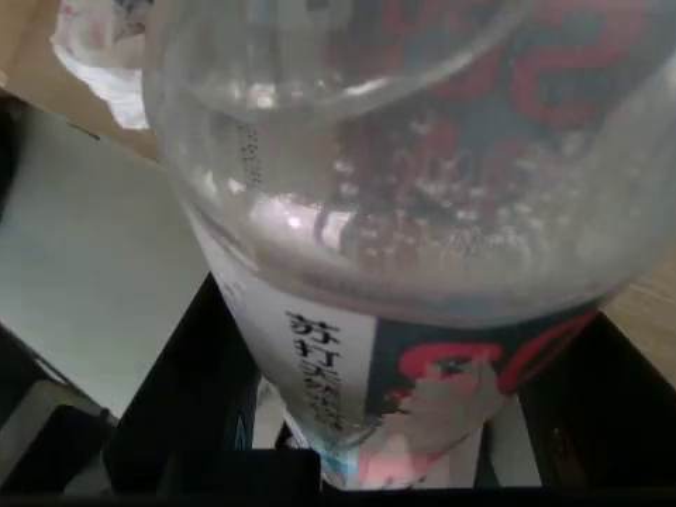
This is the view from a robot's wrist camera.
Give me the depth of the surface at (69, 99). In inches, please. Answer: 27.3
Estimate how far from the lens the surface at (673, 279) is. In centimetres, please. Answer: 33.1
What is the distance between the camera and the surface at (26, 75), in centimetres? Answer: 77.2
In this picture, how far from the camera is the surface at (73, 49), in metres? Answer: 0.597
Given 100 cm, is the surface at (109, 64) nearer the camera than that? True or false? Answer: true
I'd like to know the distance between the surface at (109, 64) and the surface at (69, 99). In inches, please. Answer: 5.5
